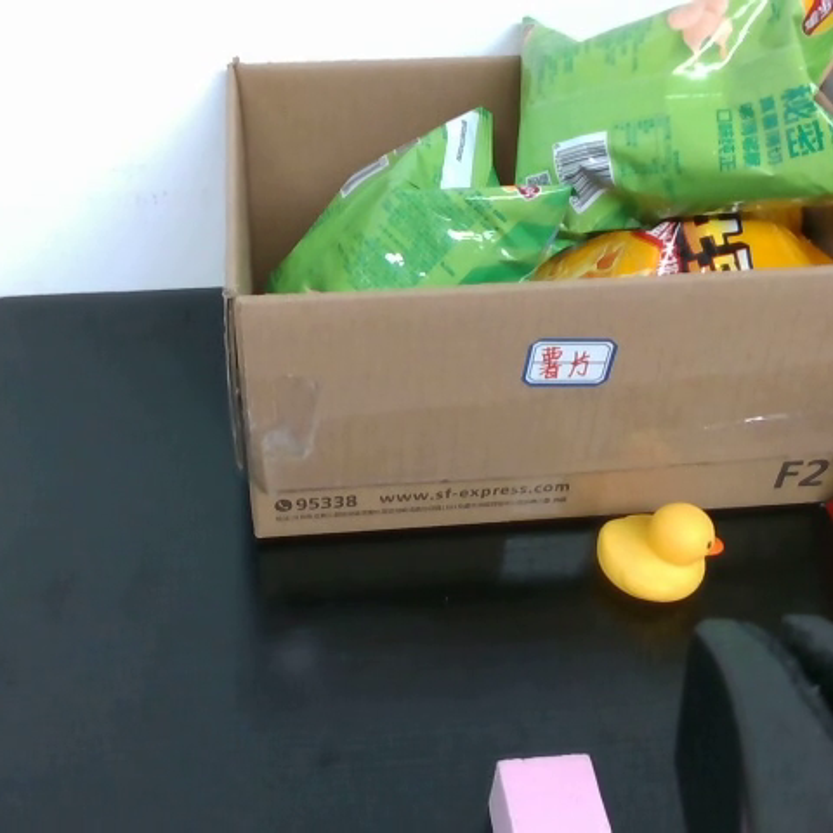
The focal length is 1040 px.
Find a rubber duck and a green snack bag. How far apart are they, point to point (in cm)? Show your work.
Rubber duck: at (651, 556), depth: about 49.4 cm
Green snack bag: at (682, 113), depth: about 47.0 cm
Gap across the image: about 20.0 cm
Depth gap = 49.4 - 47.0 = 2.4 cm
Distance = sqrt(gap across the image^2 + depth gap^2) = sqrt(20.0^2 + 2.4^2) = 20.1 cm
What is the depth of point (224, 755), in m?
0.435
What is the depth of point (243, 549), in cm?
51.5
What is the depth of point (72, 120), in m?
0.590
